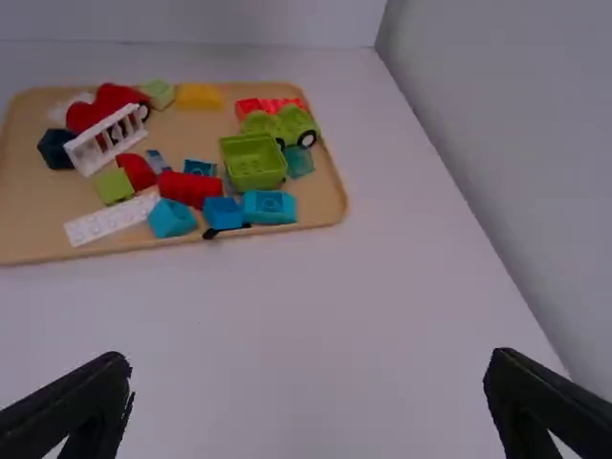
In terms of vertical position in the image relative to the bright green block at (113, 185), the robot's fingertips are further down.
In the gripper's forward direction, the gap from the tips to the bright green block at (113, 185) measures 30.2 cm.
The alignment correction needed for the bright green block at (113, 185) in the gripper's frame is 20.5 cm to the left and 5.3 cm down.
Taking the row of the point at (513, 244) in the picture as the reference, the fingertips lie below it.
